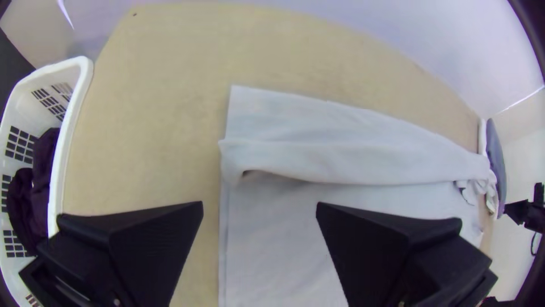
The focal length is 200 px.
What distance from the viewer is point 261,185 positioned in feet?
0.607

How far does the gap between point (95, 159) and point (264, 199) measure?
0.194m

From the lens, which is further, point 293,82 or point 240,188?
point 293,82

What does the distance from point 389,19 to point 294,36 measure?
30.5cm

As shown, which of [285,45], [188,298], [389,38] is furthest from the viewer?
[389,38]

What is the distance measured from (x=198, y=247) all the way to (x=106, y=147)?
14.8 cm

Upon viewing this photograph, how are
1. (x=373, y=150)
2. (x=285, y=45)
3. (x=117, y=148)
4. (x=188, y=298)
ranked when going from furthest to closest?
1. (x=285, y=45)
2. (x=373, y=150)
3. (x=117, y=148)
4. (x=188, y=298)

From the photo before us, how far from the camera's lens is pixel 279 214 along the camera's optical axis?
18.1 cm

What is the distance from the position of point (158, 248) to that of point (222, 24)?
0.912 feet

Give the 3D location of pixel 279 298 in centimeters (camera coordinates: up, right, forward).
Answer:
(-14.4, 2.1, 16.2)

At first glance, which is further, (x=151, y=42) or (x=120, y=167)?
(x=151, y=42)

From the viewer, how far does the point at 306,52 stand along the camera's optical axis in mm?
235

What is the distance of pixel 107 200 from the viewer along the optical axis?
0.158 meters

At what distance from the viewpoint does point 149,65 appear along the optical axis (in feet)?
0.649

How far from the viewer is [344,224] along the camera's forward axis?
78 millimetres

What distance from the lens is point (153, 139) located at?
0.180 metres

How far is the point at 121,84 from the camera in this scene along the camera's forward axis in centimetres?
18.7

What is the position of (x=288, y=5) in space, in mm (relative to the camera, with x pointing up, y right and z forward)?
(282, 55, 283)

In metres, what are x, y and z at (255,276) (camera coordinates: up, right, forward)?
(-0.115, -0.003, 0.165)

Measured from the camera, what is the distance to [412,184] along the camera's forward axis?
213mm

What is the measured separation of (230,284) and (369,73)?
334mm

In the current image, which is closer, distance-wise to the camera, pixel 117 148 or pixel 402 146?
pixel 117 148

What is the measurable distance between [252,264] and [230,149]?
0.109 meters
